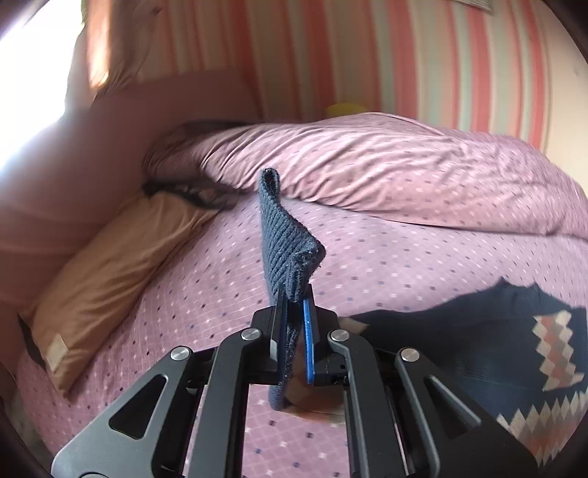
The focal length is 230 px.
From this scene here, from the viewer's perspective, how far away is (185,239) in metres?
0.58

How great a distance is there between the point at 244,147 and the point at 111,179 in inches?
20.27

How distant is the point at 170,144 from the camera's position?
2.492 ft

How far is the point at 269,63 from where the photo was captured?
1202 millimetres

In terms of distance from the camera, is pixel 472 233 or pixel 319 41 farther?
pixel 319 41

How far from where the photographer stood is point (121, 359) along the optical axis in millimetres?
292

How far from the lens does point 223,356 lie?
0.07m

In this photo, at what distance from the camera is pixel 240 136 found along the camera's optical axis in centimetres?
67.9

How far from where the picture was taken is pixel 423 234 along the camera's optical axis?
0.49m

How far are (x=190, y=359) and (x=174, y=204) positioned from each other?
2.246 feet

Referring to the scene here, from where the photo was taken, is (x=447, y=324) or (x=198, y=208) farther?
(x=198, y=208)

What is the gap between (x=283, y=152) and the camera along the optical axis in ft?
1.98

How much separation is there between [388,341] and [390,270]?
16.5 centimetres

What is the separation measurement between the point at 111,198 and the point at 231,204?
1.531ft

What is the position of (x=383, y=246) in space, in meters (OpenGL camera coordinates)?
(0.194, -0.024, -0.467)

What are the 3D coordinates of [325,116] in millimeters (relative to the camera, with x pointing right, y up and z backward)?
(193, 722, -1233)

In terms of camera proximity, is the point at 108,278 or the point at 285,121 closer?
the point at 108,278

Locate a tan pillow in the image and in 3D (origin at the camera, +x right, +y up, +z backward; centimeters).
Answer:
[110, 275], at (-43.0, -9.4, -40.0)
